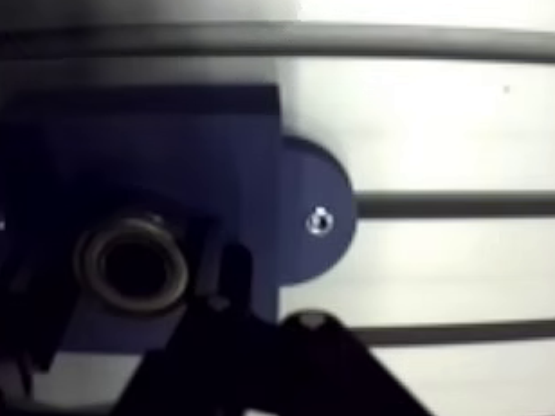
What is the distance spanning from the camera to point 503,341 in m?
0.233

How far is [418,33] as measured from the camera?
7.38 inches

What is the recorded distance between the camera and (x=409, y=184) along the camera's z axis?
0.661 feet

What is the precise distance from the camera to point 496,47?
0.620 feet

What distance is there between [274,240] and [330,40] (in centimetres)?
5.7

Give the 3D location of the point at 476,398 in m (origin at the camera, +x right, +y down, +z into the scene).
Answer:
(0.074, 0.072, 0.244)

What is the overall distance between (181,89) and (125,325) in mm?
68

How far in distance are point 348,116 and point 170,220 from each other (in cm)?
5.8

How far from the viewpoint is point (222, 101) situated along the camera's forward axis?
0.174 m

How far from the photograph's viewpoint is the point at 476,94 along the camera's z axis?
189mm

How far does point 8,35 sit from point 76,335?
0.295 feet

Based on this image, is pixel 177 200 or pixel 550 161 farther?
pixel 550 161

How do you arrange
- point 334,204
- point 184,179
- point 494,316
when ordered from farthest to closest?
1. point 494,316
2. point 334,204
3. point 184,179

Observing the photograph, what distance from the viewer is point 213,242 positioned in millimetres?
176

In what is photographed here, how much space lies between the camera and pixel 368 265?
0.214 m

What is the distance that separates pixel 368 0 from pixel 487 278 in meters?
0.099

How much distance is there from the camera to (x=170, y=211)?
0.569 feet

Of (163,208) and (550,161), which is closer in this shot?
(163,208)

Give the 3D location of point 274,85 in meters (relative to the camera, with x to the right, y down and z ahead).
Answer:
(-0.001, -0.033, 0.184)

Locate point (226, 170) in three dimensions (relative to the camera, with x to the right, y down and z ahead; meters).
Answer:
(-0.013, -0.009, 0.171)

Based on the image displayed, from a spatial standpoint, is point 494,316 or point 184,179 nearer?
point 184,179

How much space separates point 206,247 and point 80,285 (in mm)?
36

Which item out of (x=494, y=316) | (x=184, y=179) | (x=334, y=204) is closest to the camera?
(x=184, y=179)
